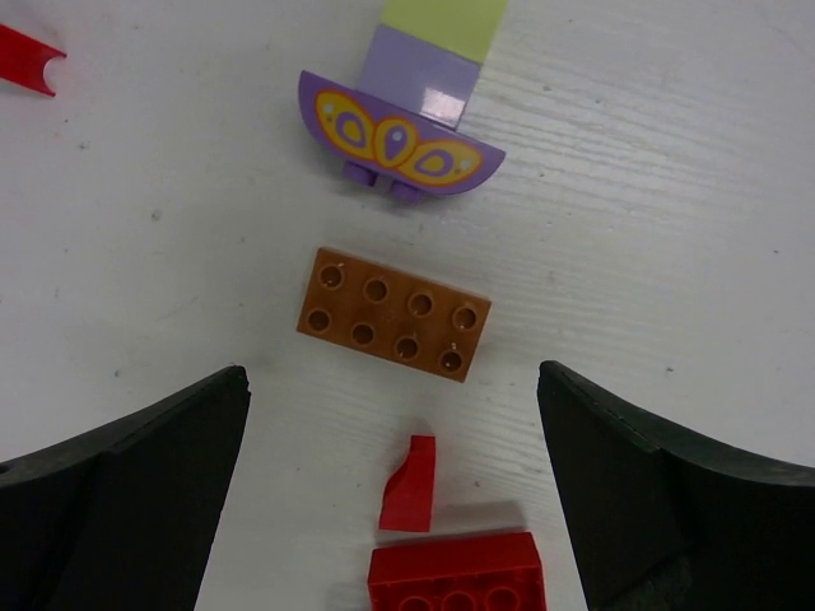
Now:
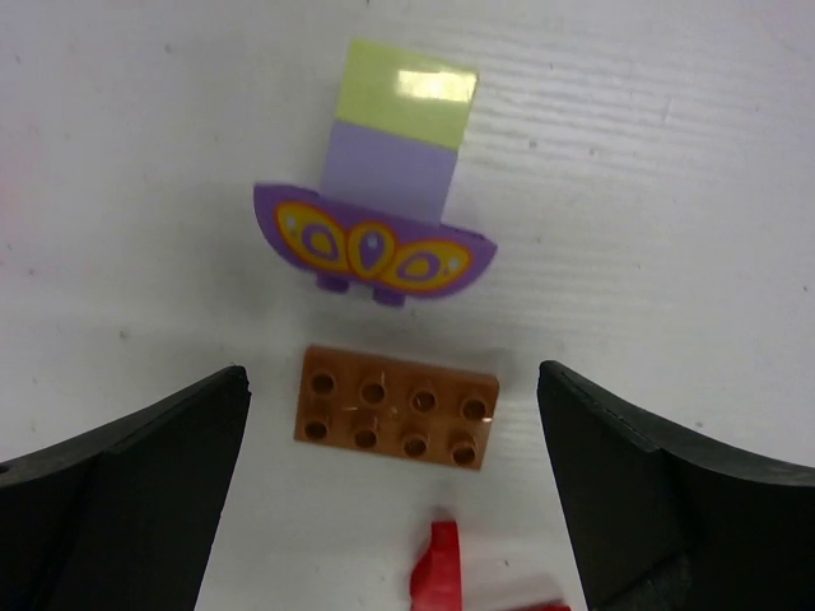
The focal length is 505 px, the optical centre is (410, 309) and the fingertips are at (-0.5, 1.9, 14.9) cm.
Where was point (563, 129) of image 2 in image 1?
[574, 77]
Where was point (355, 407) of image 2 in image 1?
[358, 303]
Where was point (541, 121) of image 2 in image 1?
[555, 68]
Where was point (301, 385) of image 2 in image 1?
[310, 278]
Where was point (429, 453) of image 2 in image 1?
[419, 357]
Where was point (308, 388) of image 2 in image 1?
[317, 280]
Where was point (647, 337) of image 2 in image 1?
[629, 279]
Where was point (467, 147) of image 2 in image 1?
[487, 81]
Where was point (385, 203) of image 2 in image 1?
[412, 103]
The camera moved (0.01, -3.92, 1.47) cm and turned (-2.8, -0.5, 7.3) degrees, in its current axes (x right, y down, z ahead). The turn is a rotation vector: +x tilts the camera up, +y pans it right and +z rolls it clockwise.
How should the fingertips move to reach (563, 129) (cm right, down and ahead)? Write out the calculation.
In image 1: (574, 77)
Lens distortion: small
Without the rotation = (574, 77) rotated by (2.8, 0.5, -7.3) degrees = (550, 26)
Disparity in y = 26 - 129 = -103 px
Pixels from centre = 26 - 309 = -283 px
Depth = (focal length * move down - pixels from centre * move ahead) / disparity = (505 * (-3.92) - (-283) * 1.47) / (-103) = (-1979.6 - (-416.01)) / (-103) = -1563.59 / (-103) = 15.2 cm
Right of the camera = (x - centre x) * depth / focal length = (563 - 410) * 15.2 / 505 = 4.6 cm
Down from the camera = (y - centre y) * depth / focal length = (129 - 309) * 15.2 / 505 = -5.4 cm
From the fingertips = (right, down, depth) - fingertips = (4.6, -5.4, 15.2) - (-0.5, 1.9, 14.9) = (5.1, -7.3, 0.3) cm
If I closed now, would that point be between the fingertips? no
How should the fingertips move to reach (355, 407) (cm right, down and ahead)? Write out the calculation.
In image 1: (358, 303)
Lens distortion: small
Without the rotation = (358, 303) rotated by (2.8, 0.5, -7.3) degrees = (360, 285)
Disparity in y = 285 - 407 = -122 px
Pixels from centre = 285 - 309 = -24 px
Depth = (focal length * move down - pixels from centre * move ahead) / disparity = (505 * (-3.92) - (-24) * 1.47) / (-122) = (-1979.6 - (-35.28)) / (-122) = -1944.32 / (-122) = 15.9 cm
Right of the camera = (x - centre x) * depth / focal length = (355 - 410) * 15.9 / 505 = -1.7 cm
Down from the camera = (y - centre y) * depth / focal length = (407 - 309) * 15.9 / 505 = 3.1 cm
From the fingertips = (right, down, depth) - fingertips = (-1.7, 3.1, 15.9) - (-0.5, 1.9, 14.9) = (-1.2, 1.2, 1.0) cm
If I closed now, would that point be between the fingertips? maybe
